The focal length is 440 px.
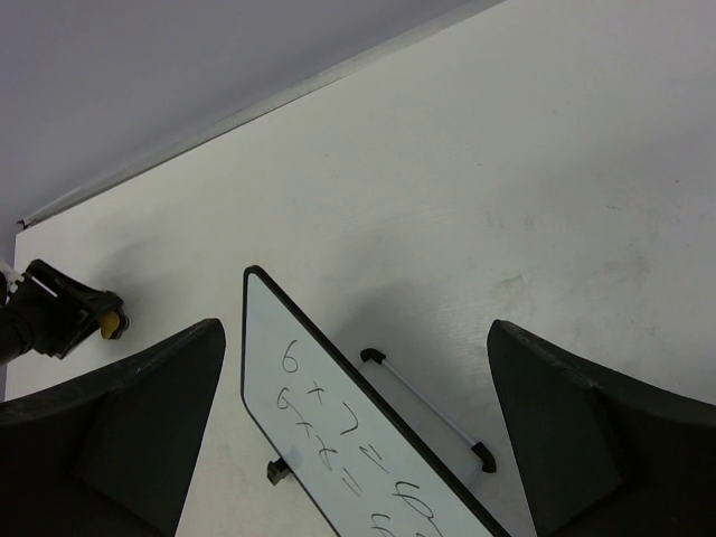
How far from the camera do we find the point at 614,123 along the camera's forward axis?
0.382 meters

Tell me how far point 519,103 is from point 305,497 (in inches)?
17.63

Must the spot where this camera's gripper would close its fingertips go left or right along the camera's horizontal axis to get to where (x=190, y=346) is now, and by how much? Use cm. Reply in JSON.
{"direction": "left", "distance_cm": 4.3}

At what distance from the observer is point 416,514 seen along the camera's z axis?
0.915 feet

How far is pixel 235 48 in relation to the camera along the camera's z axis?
1.709 feet

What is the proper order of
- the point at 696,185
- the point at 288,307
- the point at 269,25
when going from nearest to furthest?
the point at 288,307 < the point at 696,185 < the point at 269,25

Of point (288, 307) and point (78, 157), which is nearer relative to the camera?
point (288, 307)

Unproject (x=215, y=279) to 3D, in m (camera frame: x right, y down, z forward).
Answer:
(-0.180, 0.016, 0.565)

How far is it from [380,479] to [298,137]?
40.5 cm

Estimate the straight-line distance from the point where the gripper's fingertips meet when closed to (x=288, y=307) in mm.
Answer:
171

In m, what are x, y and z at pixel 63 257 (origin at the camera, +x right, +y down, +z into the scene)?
(-0.494, -0.015, 0.736)

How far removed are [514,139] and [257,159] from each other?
1.044 ft

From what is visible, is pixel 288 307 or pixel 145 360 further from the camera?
pixel 288 307

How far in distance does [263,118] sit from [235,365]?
321mm

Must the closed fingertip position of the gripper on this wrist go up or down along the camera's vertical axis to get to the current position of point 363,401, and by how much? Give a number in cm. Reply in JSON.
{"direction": "down", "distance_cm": 6.6}

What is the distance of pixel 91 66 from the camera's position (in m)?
0.520

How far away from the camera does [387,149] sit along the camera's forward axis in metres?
0.486

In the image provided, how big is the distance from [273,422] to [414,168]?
0.293 meters

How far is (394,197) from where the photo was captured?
1.543ft

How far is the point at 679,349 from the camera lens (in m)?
0.331

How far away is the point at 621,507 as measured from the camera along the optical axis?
0.239ft

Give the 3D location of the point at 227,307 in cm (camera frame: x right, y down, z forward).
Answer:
(-15.9, 5.0, 54.7)

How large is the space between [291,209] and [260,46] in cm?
19.9

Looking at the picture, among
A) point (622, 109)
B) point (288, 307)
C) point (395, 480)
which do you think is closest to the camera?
point (395, 480)

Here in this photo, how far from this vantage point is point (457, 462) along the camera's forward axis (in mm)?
388

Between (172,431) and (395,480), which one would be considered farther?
(395,480)

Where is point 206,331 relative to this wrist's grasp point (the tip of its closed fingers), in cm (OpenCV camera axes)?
(-4.3, 0.1, -1.5)
